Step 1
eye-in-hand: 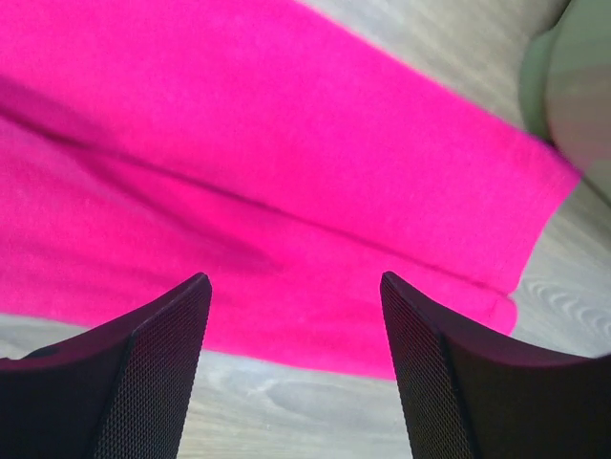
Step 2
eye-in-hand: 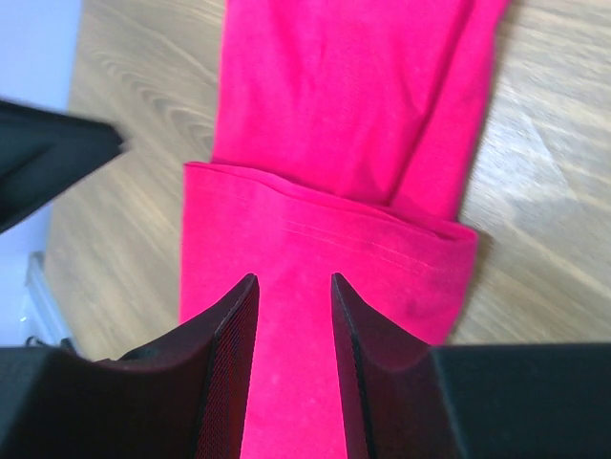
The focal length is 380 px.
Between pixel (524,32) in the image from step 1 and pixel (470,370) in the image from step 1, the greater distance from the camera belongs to pixel (524,32) in the image from step 1.
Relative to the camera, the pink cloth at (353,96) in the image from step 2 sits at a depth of 21.7 centimeters.
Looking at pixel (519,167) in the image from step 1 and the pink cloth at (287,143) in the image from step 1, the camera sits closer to the pink cloth at (287,143) in the image from step 1.
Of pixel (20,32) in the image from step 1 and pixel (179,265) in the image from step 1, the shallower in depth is pixel (20,32) in the image from step 1.
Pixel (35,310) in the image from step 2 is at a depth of 64.1 centimeters.
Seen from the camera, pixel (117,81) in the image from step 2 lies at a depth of 40.3 centimeters.
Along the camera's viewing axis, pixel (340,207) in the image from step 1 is 23.5 centimeters out.
